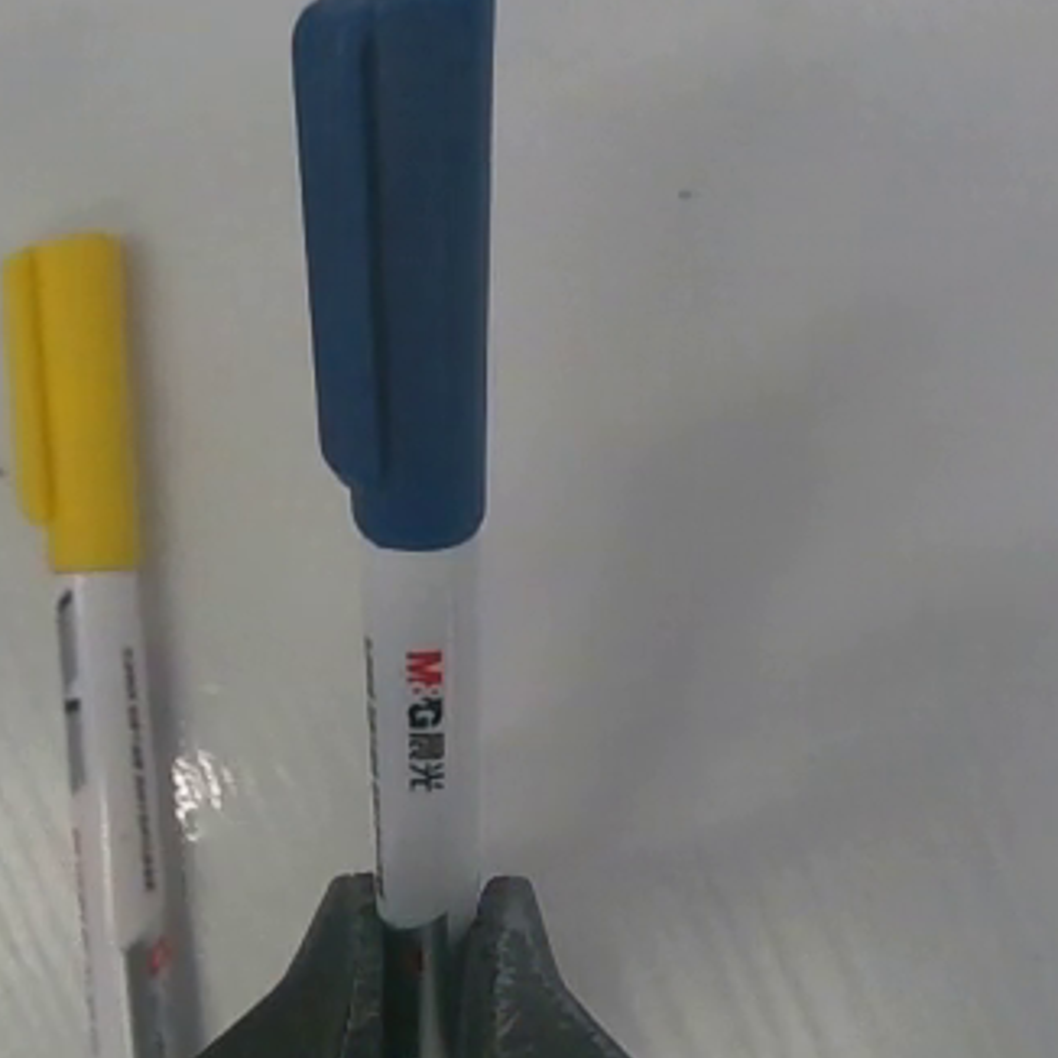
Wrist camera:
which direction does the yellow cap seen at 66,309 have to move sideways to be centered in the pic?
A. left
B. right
B
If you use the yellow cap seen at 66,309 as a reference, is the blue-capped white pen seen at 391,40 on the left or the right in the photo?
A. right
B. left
A
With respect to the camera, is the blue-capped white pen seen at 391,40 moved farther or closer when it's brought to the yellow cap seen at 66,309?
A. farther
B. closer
A
